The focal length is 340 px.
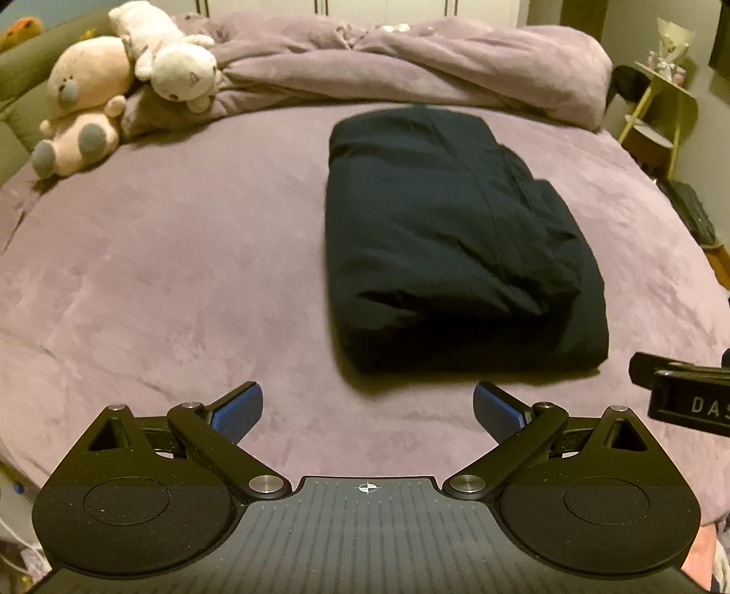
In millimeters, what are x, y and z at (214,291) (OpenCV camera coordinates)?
(-174, -11, 364)

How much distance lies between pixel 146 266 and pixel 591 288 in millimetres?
527

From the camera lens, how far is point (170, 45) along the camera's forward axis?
531 mm

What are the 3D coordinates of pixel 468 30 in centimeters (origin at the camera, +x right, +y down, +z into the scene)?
(33.0, -87.6, 81.1)

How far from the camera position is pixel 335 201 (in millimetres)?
333

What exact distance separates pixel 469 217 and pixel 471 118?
7.56 inches

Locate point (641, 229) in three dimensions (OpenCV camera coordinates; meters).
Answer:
(0.457, -0.120, 0.422)

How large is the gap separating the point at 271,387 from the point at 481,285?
198 millimetres

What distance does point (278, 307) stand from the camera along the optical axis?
13.67 inches

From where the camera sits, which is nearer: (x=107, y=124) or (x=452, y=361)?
(x=452, y=361)

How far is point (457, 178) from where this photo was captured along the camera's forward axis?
0.991 feet

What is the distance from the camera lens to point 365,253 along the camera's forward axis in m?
0.262

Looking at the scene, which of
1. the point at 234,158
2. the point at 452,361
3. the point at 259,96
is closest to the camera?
the point at 452,361

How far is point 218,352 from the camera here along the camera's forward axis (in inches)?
12.45

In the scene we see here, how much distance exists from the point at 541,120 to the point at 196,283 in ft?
2.615

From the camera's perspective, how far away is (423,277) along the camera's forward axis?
240 mm

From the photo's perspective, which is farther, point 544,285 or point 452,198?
point 452,198

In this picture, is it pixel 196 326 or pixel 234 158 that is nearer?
pixel 196 326

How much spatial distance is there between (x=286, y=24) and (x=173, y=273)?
739mm

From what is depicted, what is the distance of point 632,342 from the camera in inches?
11.69

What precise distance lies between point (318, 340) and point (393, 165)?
0.189 meters

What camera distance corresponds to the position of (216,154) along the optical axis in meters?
0.585

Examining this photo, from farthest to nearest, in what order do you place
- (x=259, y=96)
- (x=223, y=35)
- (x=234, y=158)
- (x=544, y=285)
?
(x=223, y=35), (x=259, y=96), (x=234, y=158), (x=544, y=285)
